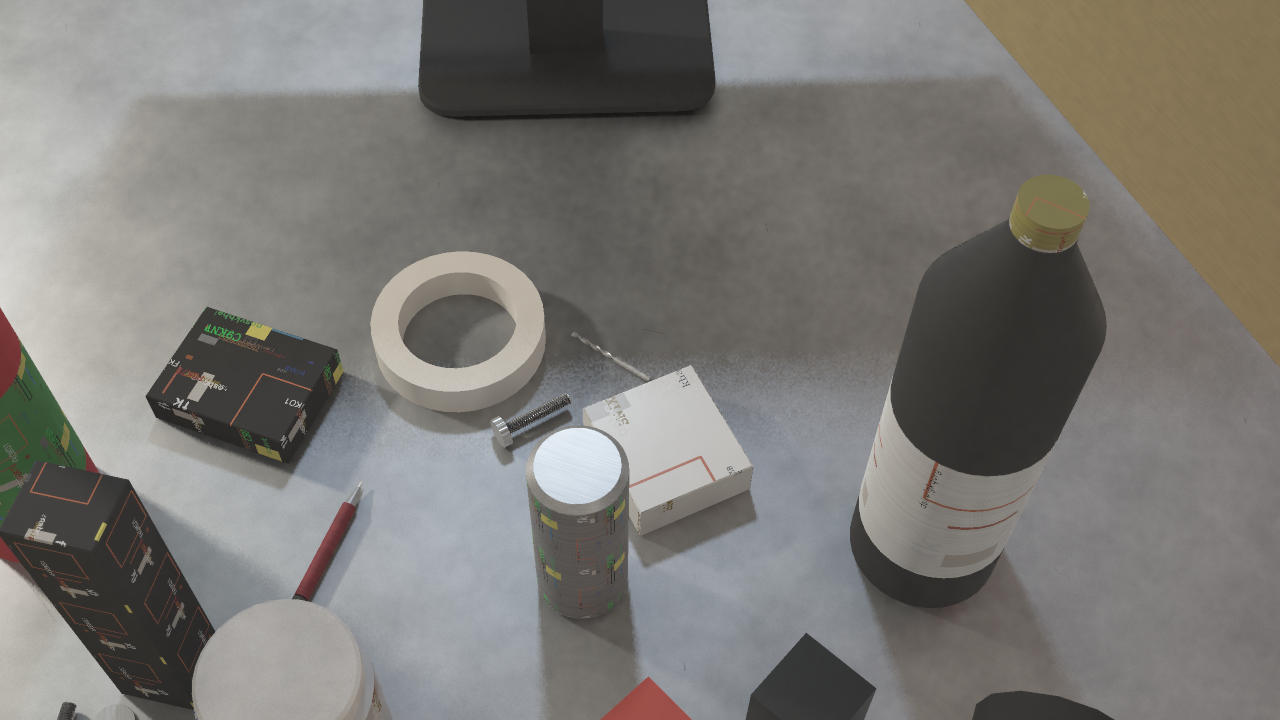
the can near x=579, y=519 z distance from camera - 72.3 centimetres
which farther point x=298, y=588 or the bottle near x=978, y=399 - point x=298, y=588
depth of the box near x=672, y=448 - 85.9 centimetres
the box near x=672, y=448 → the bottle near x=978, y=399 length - 24.7 centimetres
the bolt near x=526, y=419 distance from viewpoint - 89.0 centimetres
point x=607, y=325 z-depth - 94.5 centimetres
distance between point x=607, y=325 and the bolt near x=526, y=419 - 9.5 centimetres
